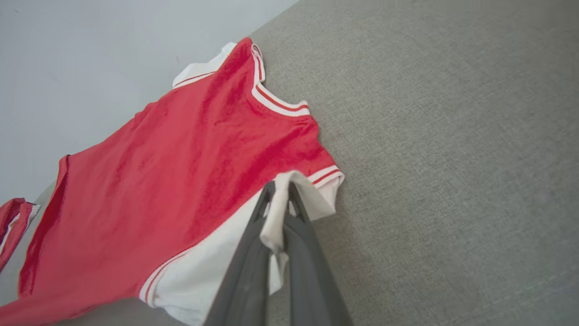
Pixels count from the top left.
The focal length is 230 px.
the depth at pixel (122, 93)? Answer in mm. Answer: 617 mm
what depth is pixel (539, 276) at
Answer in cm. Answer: 10.7 cm
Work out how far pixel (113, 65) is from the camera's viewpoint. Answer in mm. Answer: 568 mm
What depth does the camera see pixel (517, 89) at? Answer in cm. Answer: 14.3 cm
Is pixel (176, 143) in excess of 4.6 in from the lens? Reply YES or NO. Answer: YES
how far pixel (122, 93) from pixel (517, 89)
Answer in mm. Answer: 776 mm
